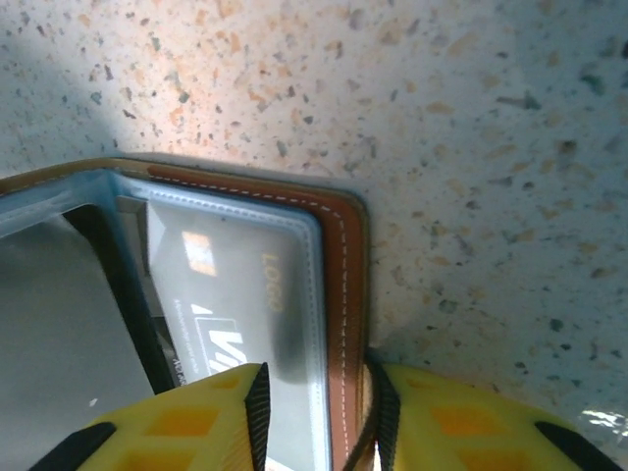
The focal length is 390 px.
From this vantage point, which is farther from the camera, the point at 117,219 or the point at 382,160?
the point at 117,219

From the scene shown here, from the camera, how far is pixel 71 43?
93mm

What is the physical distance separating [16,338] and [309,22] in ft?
0.336

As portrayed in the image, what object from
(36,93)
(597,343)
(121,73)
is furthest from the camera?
(36,93)

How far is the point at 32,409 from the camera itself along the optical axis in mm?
103

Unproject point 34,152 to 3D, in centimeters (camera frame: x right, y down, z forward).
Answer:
(-9.4, -2.9, 12.7)

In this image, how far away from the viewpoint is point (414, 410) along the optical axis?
0.067 m

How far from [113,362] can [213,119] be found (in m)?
0.084

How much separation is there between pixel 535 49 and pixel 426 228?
0.102 ft

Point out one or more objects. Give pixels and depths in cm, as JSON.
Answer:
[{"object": "grey card", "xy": [230, 298], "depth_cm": 9.4}]

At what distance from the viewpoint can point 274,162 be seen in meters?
0.079

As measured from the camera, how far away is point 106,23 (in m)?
0.084

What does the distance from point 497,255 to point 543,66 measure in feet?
0.096

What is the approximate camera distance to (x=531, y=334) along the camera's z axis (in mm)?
68

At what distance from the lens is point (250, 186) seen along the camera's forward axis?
0.266ft

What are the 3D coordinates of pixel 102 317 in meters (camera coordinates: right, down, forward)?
(-0.063, 0.023, 0.112)

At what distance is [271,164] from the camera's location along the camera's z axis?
79mm

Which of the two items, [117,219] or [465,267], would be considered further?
[117,219]
